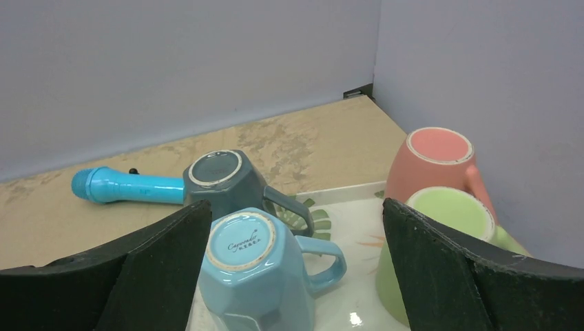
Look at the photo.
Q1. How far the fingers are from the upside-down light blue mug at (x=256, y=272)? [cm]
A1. Around 5.4 centimeters

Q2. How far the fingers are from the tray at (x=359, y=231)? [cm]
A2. Around 19.4 centimeters

